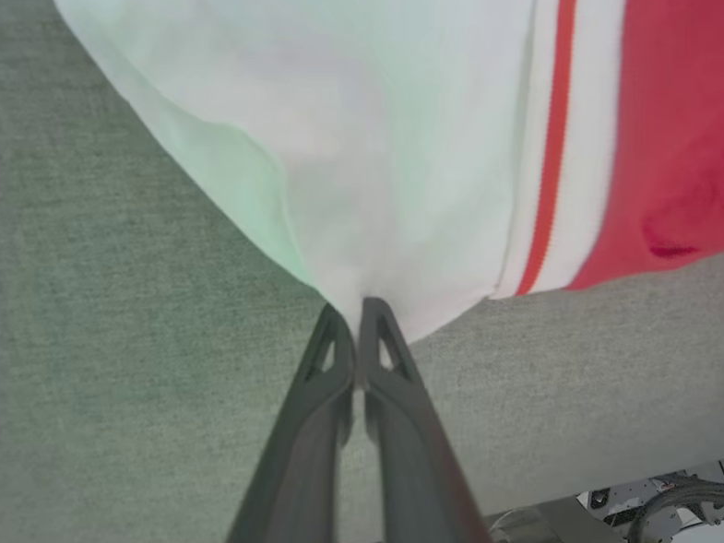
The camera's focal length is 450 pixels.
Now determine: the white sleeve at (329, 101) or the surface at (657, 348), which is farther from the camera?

the surface at (657, 348)

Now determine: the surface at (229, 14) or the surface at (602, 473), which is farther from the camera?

the surface at (602, 473)

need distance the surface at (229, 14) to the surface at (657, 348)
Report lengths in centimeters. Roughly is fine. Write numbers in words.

seventeen centimetres

